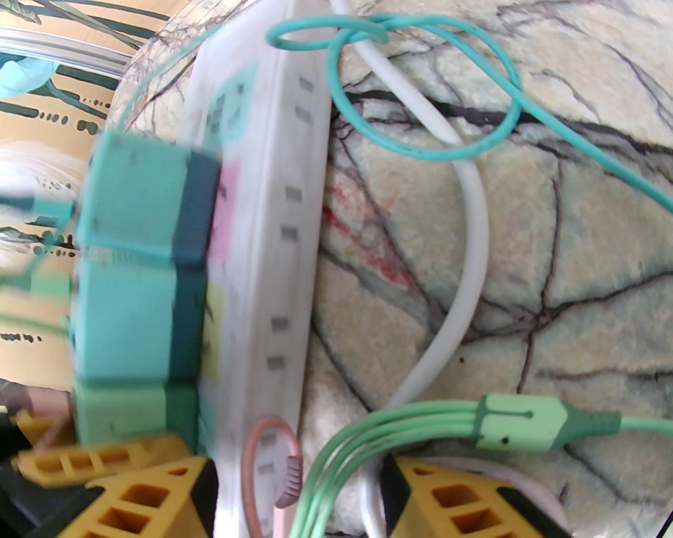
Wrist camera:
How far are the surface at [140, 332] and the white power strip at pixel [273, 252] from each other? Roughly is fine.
Approximately 49 mm
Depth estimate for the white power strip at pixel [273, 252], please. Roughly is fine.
Approximately 108 mm
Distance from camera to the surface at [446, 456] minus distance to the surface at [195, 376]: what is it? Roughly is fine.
Approximately -27 mm
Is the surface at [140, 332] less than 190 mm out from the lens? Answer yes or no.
Yes
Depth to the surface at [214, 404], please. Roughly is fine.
Approximately 109 mm
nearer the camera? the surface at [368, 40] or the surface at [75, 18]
The surface at [368, 40]
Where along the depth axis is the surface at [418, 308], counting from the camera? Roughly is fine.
Approximately 101 mm
